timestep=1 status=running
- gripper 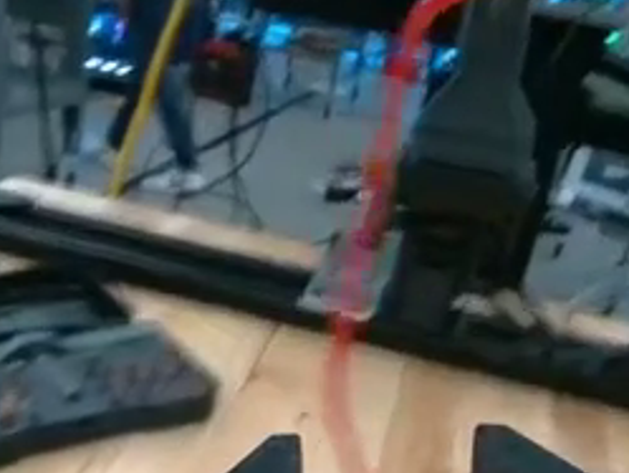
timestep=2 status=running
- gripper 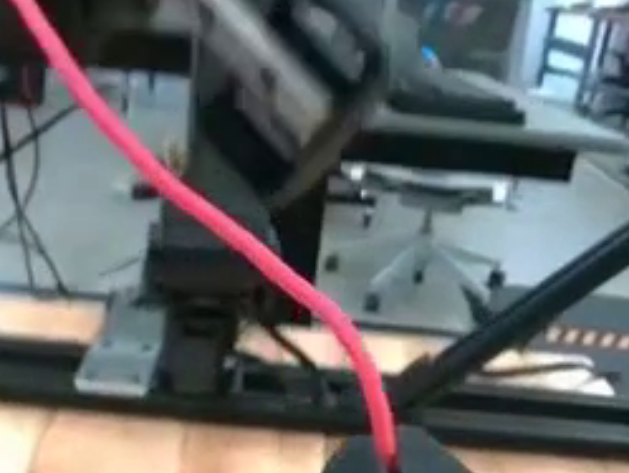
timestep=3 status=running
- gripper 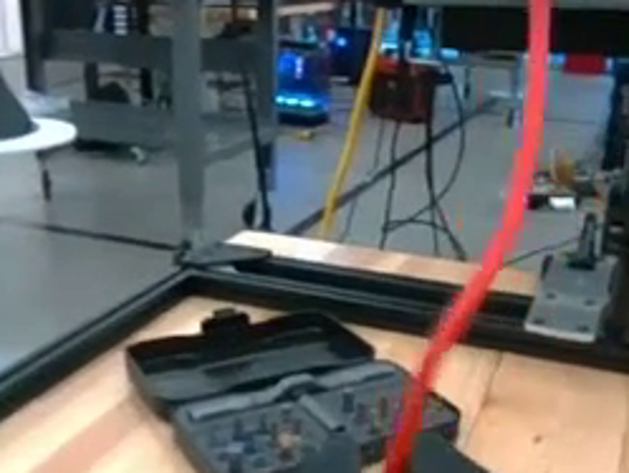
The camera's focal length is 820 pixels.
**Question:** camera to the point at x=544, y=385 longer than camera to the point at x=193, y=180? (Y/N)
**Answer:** N

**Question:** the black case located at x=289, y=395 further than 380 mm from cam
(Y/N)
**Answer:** Y

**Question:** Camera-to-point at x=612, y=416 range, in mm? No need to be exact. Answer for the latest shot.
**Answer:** 523 mm from the camera.

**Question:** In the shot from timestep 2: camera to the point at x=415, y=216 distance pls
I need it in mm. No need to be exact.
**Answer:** The point at x=415, y=216 sits about 3498 mm away.

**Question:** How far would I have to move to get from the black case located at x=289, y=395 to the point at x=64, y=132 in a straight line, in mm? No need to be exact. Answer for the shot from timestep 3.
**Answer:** It's about 1549 mm.

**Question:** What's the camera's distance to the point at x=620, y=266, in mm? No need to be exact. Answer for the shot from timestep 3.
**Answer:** Maybe 582 mm.

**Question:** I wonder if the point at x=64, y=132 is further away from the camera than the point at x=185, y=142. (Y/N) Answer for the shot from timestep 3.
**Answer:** N

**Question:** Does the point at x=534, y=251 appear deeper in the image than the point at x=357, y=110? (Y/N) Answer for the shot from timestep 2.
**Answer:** Y

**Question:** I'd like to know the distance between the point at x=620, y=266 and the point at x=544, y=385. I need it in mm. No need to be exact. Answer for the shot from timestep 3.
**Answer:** My estimate is 102 mm.

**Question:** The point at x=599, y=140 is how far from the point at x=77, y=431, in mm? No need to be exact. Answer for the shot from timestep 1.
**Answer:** approx 718 mm

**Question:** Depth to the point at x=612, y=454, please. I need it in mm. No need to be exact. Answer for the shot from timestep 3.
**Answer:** 480 mm from the camera.

